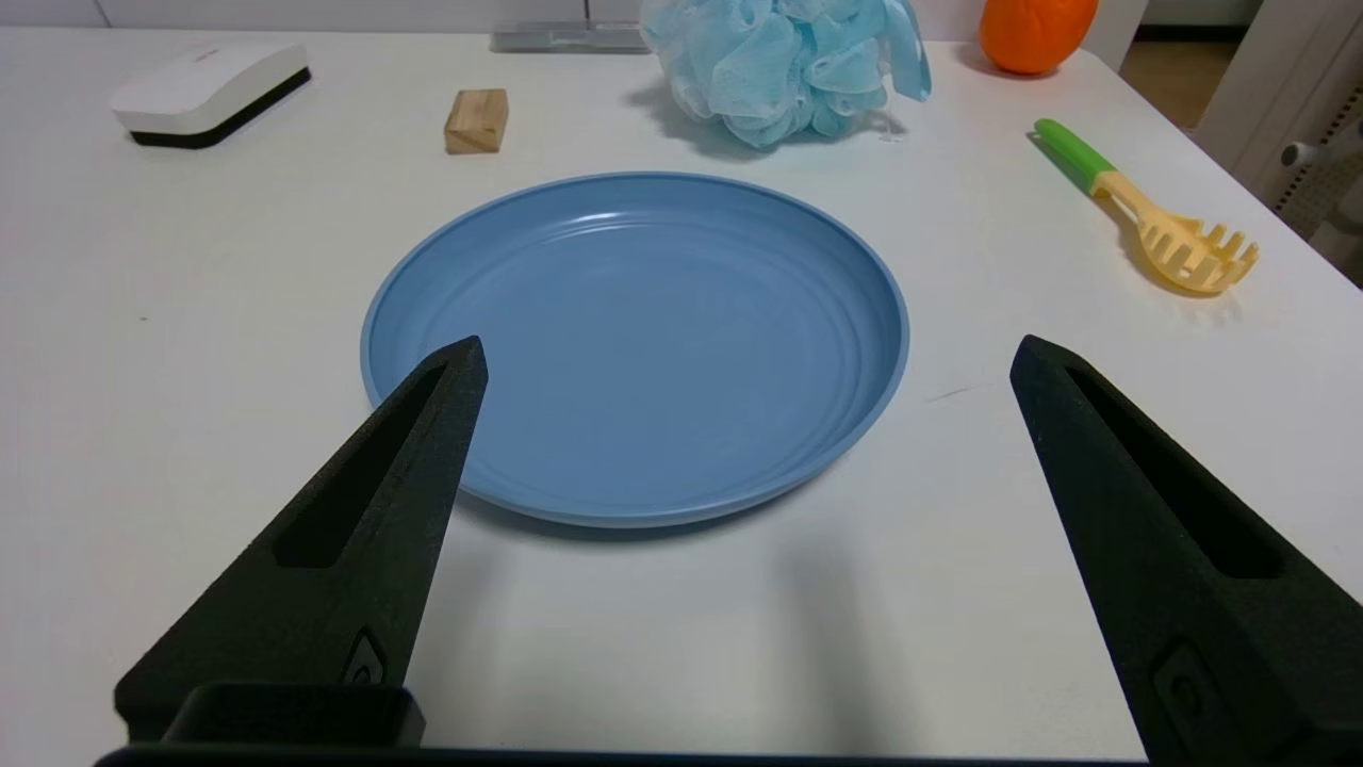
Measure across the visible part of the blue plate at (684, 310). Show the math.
Physical size ≈ 18.9 cm
Edge pixels: (361, 350), (906, 350)
Apparent size = 906 - 361 = 545 px
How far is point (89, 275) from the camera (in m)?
0.319
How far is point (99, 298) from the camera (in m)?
0.307
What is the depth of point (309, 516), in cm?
8.0
